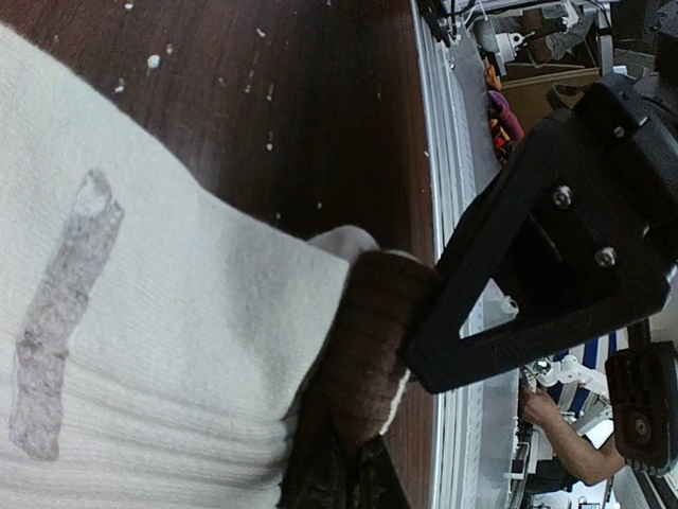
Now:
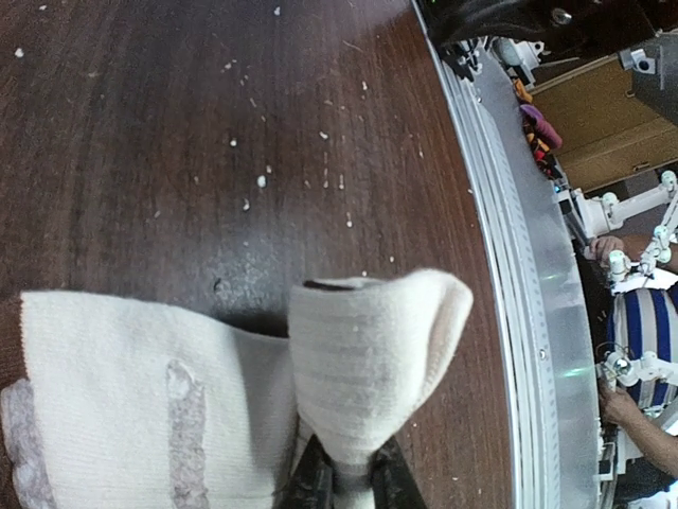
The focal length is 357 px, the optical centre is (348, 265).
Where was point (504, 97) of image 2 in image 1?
[475, 77]
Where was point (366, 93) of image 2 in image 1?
[327, 8]
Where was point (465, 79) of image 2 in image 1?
[441, 42]
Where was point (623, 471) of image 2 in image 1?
[533, 471]
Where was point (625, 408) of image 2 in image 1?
[543, 409]
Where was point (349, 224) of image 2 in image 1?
[269, 147]
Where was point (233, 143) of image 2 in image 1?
[128, 7]
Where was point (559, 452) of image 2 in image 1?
[479, 452]
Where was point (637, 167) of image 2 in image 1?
hidden
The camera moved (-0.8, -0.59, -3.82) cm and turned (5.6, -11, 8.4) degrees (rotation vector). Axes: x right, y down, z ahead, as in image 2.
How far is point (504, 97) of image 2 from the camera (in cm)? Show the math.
Match in image 1: (475, 77)
Lens distortion: too large to triangulate
Depth ≈ 53.3 cm
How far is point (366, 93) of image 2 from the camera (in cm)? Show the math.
Match in image 1: (327, 8)
Lens distortion: too large to triangulate
Depth ≈ 18.2 cm
